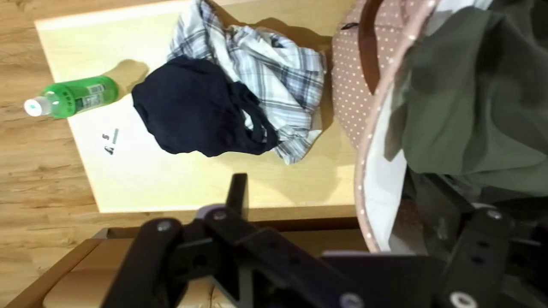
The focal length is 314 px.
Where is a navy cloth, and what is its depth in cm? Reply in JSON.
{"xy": [188, 106], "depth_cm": 64.7}
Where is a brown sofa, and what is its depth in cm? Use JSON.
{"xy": [81, 278], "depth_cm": 107.1}
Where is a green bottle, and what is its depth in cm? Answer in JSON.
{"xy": [81, 97], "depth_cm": 61.3}
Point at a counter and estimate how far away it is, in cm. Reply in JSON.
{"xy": [141, 188], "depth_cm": 81.8}
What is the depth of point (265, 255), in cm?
8.7
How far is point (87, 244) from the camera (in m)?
1.30
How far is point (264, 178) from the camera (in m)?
0.76
